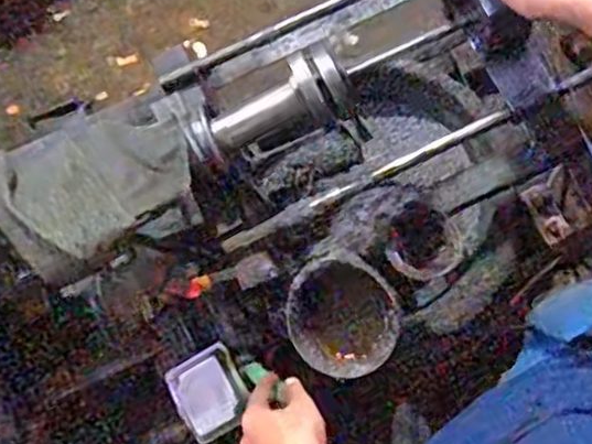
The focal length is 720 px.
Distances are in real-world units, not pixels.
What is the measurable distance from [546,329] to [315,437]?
229 millimetres

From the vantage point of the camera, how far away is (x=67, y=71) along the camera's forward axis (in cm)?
163.3

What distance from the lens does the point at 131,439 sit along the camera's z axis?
1.28m

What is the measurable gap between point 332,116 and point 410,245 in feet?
0.54

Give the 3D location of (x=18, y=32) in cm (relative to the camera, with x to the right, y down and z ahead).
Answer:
(-59.9, -41.9, 165.5)

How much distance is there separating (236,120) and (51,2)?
3.568 feet

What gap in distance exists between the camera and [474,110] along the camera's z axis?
126.2 cm

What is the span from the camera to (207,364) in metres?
0.82

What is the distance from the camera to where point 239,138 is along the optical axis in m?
0.75

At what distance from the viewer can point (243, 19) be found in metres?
1.58

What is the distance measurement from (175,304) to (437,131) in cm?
61.9

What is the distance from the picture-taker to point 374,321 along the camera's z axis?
31.29 inches

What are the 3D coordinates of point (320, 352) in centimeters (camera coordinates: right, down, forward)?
(2.9, 13.8, 79.8)

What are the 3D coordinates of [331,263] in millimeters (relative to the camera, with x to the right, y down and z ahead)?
(40, 44, 785)

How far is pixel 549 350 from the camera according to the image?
0.59m

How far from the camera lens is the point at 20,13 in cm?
165.1

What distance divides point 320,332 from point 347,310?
3.7 centimetres
